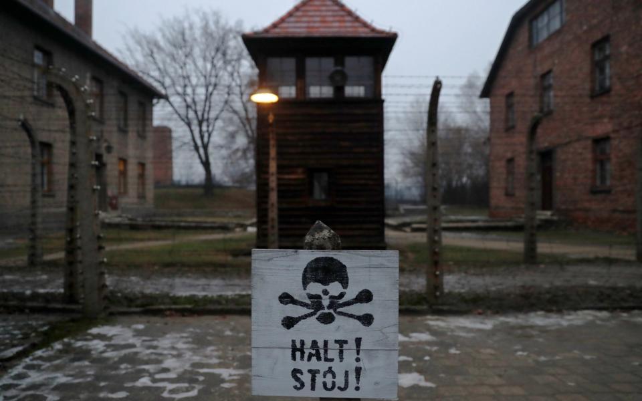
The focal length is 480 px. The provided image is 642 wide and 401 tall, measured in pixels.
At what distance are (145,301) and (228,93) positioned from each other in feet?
17.9

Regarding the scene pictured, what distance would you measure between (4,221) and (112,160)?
11.5 metres

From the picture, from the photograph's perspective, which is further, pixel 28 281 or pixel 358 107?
pixel 358 107

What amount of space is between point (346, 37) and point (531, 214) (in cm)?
650

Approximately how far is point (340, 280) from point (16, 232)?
31.2ft

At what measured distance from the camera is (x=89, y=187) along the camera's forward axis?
18.0ft

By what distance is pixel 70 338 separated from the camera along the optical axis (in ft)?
15.4

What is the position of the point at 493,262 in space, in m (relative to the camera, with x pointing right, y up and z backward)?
(3.50, -1.26, -9.82)

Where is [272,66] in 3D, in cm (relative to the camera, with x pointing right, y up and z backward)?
(-128, 355, -1280)

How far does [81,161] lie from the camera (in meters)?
5.47

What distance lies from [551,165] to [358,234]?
12.4 metres

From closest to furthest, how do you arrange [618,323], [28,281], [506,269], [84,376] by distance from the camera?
[84,376]
[618,323]
[28,281]
[506,269]

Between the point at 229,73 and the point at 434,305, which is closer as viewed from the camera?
the point at 434,305

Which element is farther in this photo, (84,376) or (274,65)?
(274,65)

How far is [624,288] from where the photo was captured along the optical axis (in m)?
7.11

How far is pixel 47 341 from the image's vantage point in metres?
4.57

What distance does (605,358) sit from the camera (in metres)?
4.14

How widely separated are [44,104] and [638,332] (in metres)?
18.3

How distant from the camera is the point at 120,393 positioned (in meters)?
3.41

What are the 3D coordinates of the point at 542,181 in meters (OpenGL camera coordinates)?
(9.78, 0.84, -21.38)

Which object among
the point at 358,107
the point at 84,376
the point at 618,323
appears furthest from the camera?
the point at 358,107

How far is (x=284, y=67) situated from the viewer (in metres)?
12.8

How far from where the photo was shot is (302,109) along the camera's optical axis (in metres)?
12.6
